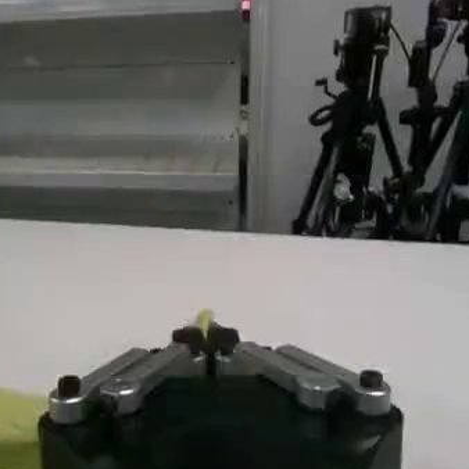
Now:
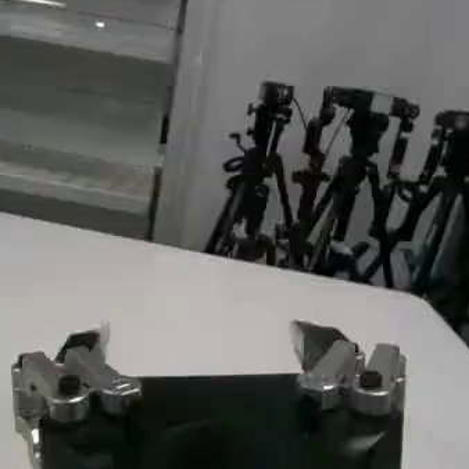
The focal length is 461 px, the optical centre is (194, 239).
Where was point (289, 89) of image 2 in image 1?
[386, 11]
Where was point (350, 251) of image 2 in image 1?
out of view
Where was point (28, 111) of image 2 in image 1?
[89, 99]
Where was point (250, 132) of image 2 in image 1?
[338, 75]
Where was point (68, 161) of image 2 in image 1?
[139, 145]
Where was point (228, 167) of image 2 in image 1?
[314, 120]
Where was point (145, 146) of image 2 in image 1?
[222, 111]
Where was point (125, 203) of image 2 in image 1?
[210, 181]
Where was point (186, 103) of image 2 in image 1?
[256, 56]
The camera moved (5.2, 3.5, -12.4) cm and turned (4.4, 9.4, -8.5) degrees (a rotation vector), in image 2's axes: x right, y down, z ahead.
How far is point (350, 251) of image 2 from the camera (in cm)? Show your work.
In image 1: out of view, so can't triangulate
Depth by eye ≈ 133.0 cm
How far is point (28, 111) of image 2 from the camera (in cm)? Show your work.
In image 1: (89, 99)
Lens distortion: small
With the camera's turn undone = (89, 99) rotated by (-4.4, -9.4, 8.5) degrees = (30, 111)
Shift in x = 30 − 28 = 2 px, too small to triangulate
Depth by eye ≈ 144.8 cm
